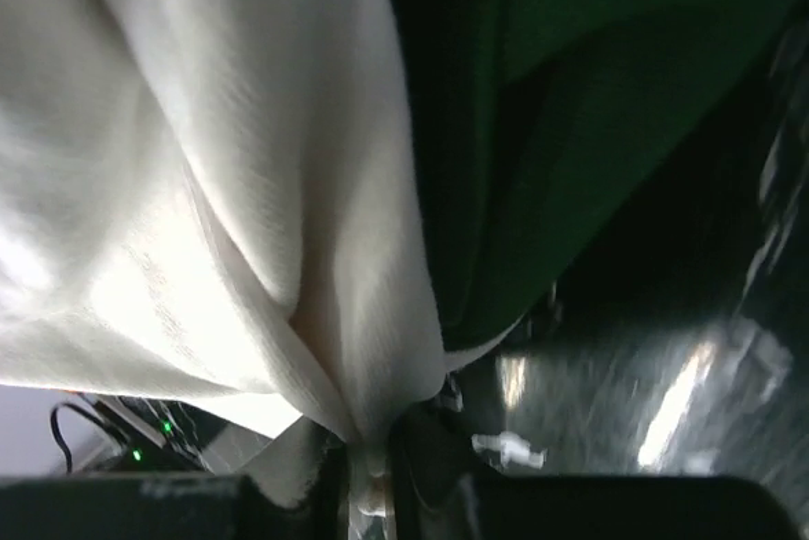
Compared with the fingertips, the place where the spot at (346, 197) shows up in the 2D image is higher.
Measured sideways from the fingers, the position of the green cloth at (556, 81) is 2.6 centimetres right.
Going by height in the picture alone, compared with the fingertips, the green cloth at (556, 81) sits higher.
